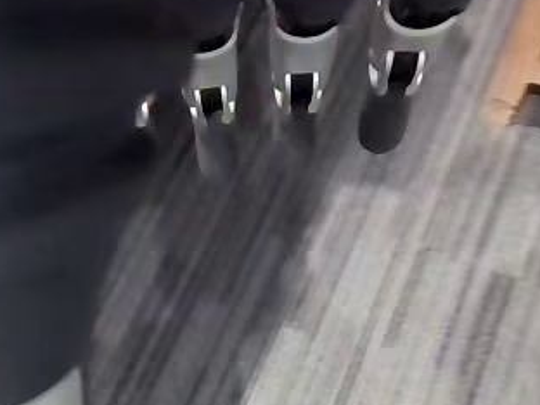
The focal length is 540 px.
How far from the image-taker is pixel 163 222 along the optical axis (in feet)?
2.519

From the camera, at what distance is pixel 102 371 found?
0.683 metres

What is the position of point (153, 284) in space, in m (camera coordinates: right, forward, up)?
(-0.160, 0.730, -0.113)

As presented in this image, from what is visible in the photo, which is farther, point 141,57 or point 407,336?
point 407,336

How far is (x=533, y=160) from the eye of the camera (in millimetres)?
776

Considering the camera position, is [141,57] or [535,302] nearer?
[141,57]

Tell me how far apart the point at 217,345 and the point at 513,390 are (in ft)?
1.140

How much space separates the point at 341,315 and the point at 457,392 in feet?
0.508

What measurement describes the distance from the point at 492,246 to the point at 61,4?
73.4 cm

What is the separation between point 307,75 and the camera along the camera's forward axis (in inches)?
7.41

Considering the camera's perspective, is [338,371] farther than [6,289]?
Yes

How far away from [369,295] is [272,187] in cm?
19.9

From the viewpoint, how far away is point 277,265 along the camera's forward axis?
2.397 feet

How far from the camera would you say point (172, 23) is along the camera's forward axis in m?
0.075

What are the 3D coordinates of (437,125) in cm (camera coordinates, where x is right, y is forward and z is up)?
(22.8, 80.7, 10.4)

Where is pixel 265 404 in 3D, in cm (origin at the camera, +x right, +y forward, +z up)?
(-0.5, 65.5, -24.7)

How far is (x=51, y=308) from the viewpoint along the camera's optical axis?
0.095 metres

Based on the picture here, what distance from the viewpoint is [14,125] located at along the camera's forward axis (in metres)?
0.065

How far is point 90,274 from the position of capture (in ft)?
0.345

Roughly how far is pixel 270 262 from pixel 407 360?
0.680 ft
